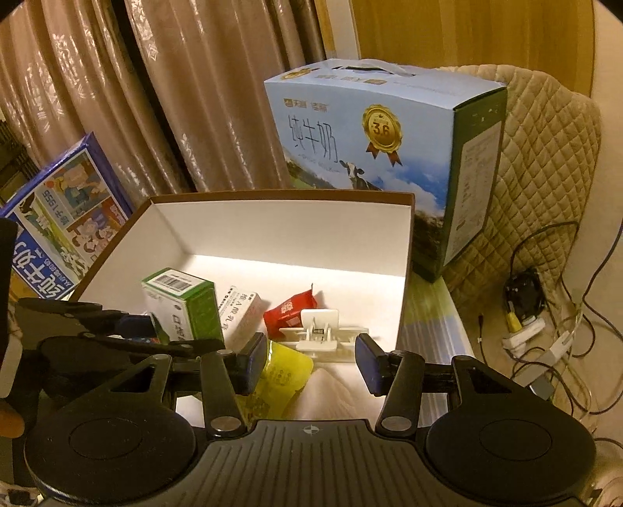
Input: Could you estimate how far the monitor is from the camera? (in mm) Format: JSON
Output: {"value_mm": null}
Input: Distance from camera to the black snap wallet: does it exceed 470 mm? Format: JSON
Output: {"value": null}
Input: What's the length of the vector from point (446, 181) to point (166, 314)? (in mm) Format: JSON
Output: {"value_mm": 243}
Input: Would you say the yellow packet lies more than 500 mm from where the camera is? Format: JSON
Output: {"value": false}
Input: Would you say point (65, 218) or point (310, 356) is farther from the camera? Format: JSON
Output: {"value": "point (65, 218)"}
